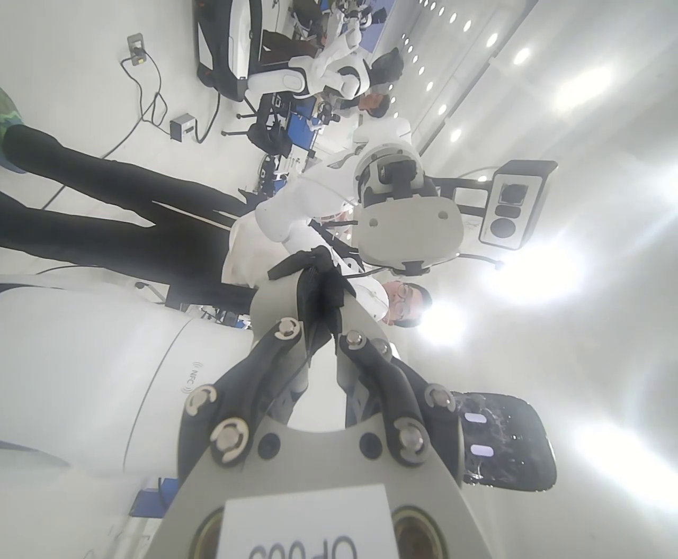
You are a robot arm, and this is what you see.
(1) how much behind pixel (313, 114) is pixel (451, 280)
Use cm. Answer in a sentence.
Solution: Along the viewing axis, pixel (451, 280) lies beyond pixel (313, 114) by 132 centimeters.
(2) Pixel (77, 439) or pixel (573, 373), farther from camera? Answer in a sentence.
Solution: Of pixel (77, 439) and pixel (573, 373), the more remote from the camera is pixel (573, 373).
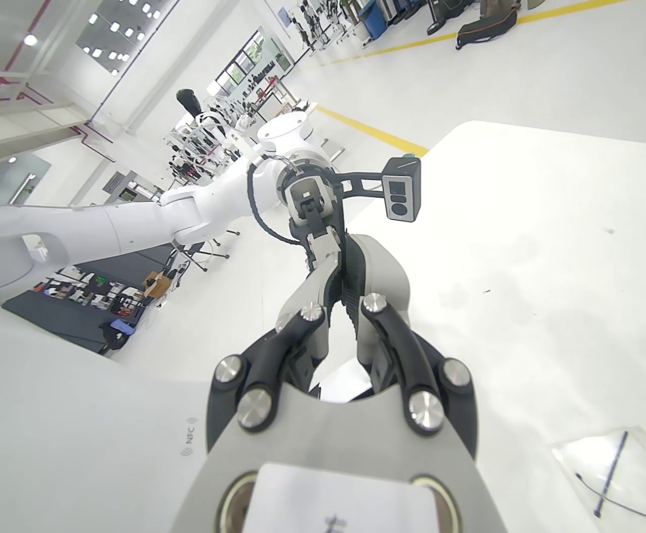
(3) how much behind pixel (376, 327) is pixel (223, 272)
Use cm. Answer in a sentence.
Solution: Along the viewing axis, pixel (223, 272) lies beyond pixel (376, 327) by 293 centimeters.
(4) Pixel (497, 127) or pixel (283, 32), farther from camera? Answer in a sentence.
Solution: Of pixel (497, 127) and pixel (283, 32), the more remote from the camera is pixel (283, 32).
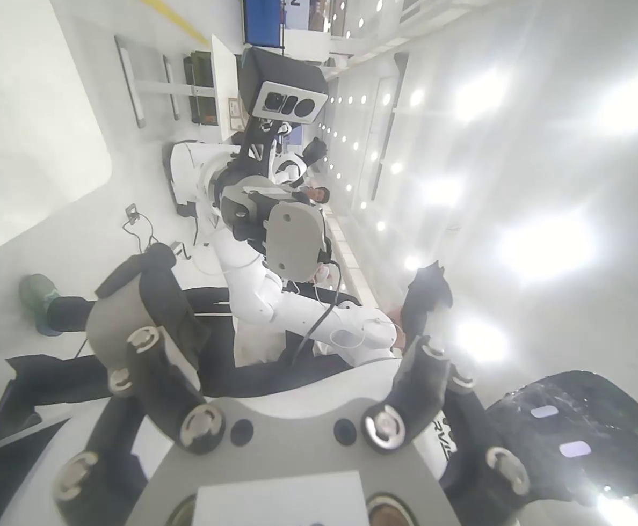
(5) Pixel (473, 100) or pixel (365, 152), farther from camera? Answer in a sentence.
Solution: Of pixel (473, 100) and pixel (365, 152), the more remote from the camera is pixel (365, 152).
